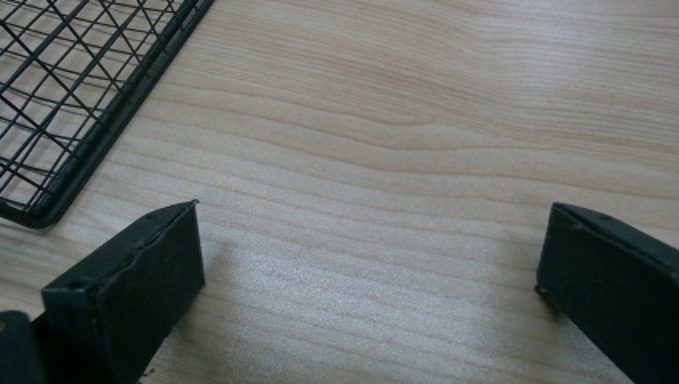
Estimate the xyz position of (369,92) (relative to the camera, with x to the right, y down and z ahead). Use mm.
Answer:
(11, -36, 125)

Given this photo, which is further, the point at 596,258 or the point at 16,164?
the point at 16,164

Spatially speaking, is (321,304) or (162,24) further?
(162,24)

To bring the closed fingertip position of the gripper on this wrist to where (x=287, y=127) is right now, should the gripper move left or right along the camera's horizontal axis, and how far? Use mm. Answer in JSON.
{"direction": "left", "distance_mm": 26}

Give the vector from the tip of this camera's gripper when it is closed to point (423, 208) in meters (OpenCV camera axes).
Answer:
(0.017, -0.001, -0.007)

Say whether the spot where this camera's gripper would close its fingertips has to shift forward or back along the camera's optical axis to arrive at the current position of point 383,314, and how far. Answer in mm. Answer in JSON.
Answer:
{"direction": "back", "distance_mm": 21}

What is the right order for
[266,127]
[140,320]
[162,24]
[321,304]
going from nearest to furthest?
[140,320], [321,304], [266,127], [162,24]

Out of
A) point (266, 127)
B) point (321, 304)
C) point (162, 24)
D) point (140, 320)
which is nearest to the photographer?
point (140, 320)

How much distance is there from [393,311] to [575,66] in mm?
116

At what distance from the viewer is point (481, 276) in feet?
0.315

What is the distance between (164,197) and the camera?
10.7cm

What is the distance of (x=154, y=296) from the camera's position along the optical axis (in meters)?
0.064

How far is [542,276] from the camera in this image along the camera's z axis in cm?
9.2

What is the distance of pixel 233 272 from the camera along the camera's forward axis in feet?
0.318

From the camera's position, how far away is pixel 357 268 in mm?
97

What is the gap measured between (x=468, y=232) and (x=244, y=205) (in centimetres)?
6.7

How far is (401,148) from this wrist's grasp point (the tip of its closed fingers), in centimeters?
2.4

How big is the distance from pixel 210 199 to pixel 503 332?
3.56 inches

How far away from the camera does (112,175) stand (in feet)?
0.363

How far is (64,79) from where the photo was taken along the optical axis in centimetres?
12.9

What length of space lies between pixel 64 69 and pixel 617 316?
7.17 inches

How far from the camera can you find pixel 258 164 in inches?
4.42

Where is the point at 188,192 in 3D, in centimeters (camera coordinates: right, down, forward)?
(-4.7, 0.0, 10.8)

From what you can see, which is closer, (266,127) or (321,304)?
(321,304)

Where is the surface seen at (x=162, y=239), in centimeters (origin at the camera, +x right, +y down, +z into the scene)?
(-3.3, 0.9, 6.6)

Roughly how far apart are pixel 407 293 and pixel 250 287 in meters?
0.043
